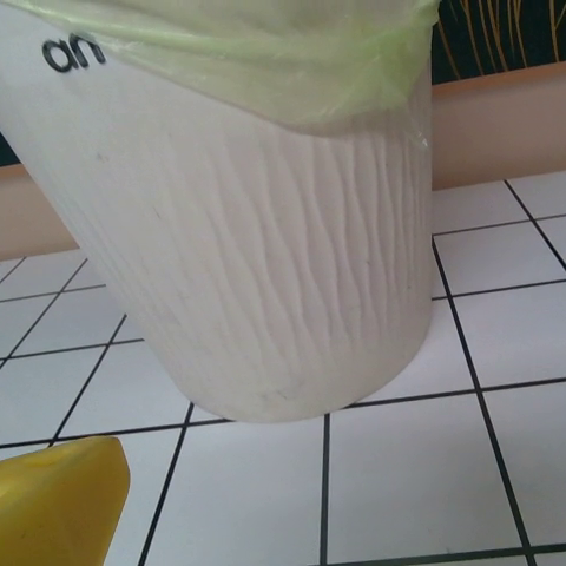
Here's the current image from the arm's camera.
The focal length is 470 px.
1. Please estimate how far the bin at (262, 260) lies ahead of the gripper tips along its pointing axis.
Approx. 14 cm.
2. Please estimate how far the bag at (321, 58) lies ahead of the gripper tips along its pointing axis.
Approx. 12 cm.
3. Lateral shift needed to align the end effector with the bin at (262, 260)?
4 cm to the left to line up with the bin at (262, 260).
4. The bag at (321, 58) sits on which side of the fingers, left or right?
Left, as far as I can tell.
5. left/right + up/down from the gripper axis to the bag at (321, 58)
The in-plane displacement from the gripper axis to the bag at (321, 58) amounts to 1 cm to the left and 7 cm up.
